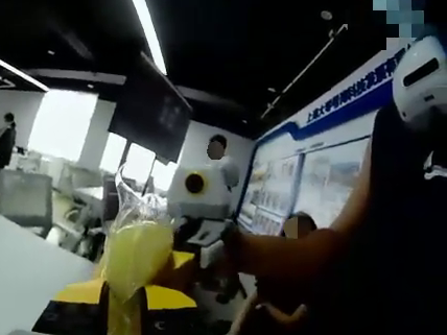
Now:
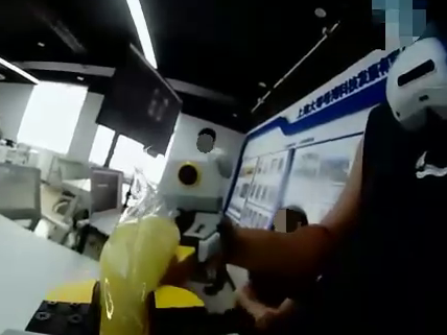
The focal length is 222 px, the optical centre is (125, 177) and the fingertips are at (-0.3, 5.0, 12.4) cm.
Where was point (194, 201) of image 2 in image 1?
[200, 209]
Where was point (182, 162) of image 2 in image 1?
[189, 170]
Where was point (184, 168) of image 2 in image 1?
[190, 176]
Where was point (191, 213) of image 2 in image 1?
[198, 221]
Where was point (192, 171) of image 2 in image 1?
[198, 179]
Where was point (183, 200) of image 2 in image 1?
[189, 208]
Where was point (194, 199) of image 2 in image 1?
[200, 207]
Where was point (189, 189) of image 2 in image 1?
[195, 197]
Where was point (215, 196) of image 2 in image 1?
[221, 204]
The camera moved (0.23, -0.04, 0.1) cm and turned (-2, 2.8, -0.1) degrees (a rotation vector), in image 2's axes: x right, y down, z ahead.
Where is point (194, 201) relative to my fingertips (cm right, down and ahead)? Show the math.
Match in image 1: (200, 209)
Lens distortion: small
With the camera's turn undone = (200, 209) rotated by (2, -2.8, 0.1) degrees = (188, 201)
Shift in x = 188 - 194 = -6 px, too small to triangulate
Depth ≈ 26.2 cm
Right of the camera ≈ 8.6 cm
Down from the camera ≈ 3.1 cm
Offset = (right, down, depth) - fingertips = (8.6, 3.1, 26.2) - (-0.3, 5.0, 12.4) = (8.9, -1.9, 13.8) cm
Between the fingers? no
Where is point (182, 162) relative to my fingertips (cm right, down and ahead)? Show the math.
Match in image 1: (189, 170)
Lens distortion: small
With the camera's turn undone = (189, 170) rotated by (2, -2.8, 0.1) degrees = (178, 162)
Shift in x = 178 - 182 = -4 px, too small to triangulate
Depth ≈ 26.3 cm
Right of the camera ≈ 7.0 cm
Down from the camera ≈ -1.8 cm
Offset = (right, down, depth) - fingertips = (7.0, -1.8, 26.3) - (-0.3, 5.0, 12.4) = (7.3, -6.8, 13.9) cm
Between the fingers? no
